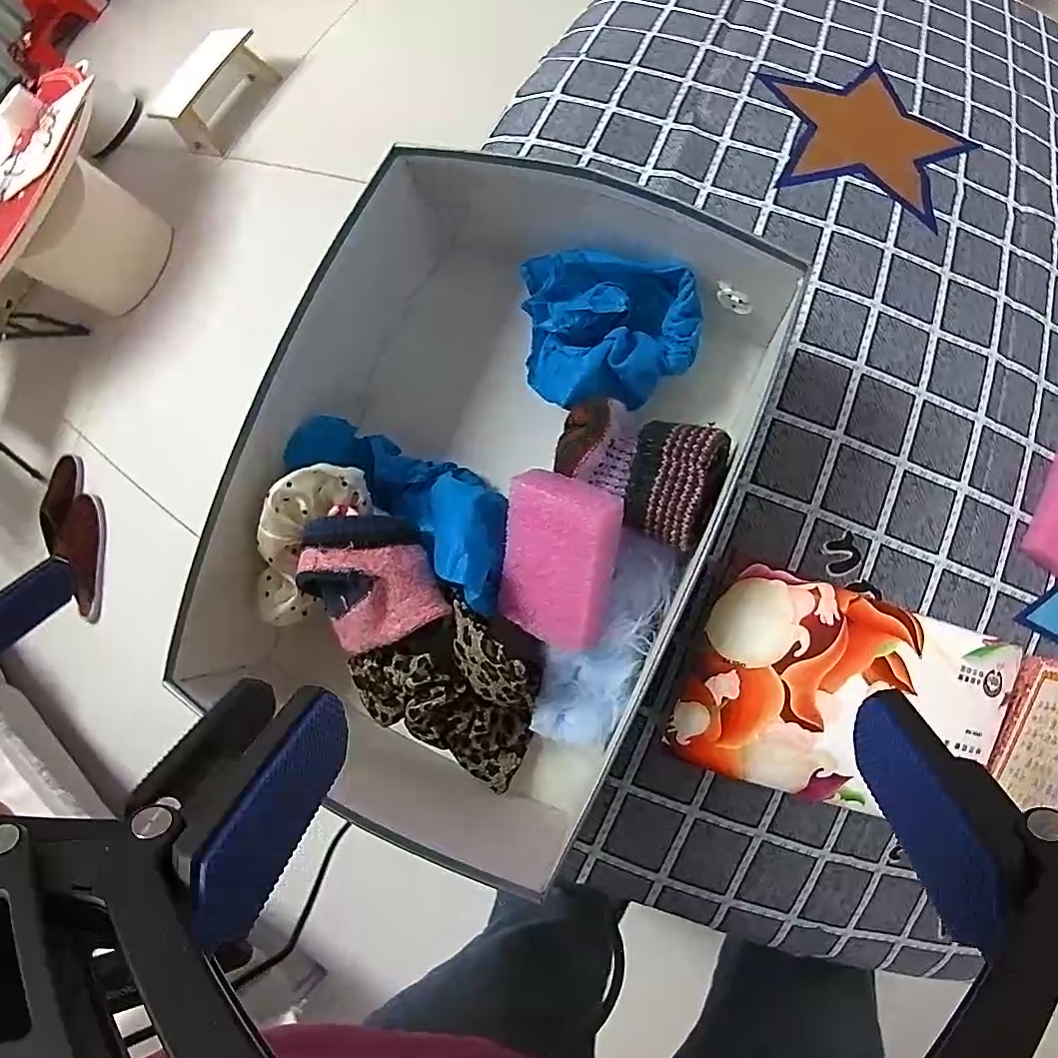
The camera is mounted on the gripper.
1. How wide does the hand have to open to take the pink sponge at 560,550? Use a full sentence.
A grasp on the pink sponge at 560,550 requires a jaw opening of about 4.7 centimeters.
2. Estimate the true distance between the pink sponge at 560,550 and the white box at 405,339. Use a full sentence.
The pink sponge at 560,550 and the white box at 405,339 are 17.6 centimeters apart.
